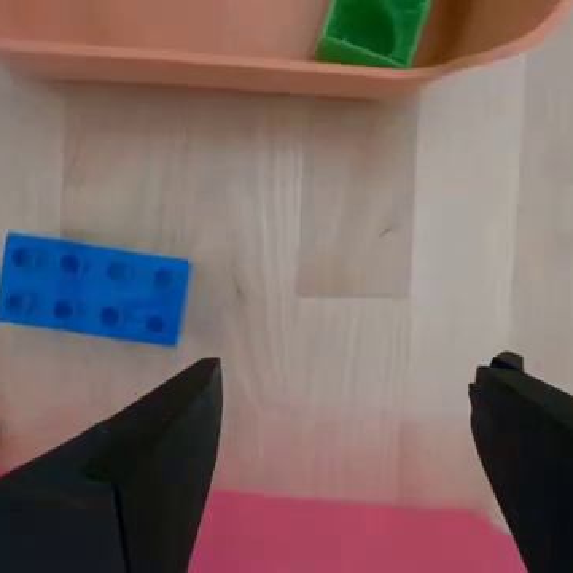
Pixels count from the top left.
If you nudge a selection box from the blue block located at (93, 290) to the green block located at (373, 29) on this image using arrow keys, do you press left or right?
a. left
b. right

b

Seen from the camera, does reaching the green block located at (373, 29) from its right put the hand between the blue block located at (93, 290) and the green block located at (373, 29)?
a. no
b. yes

a

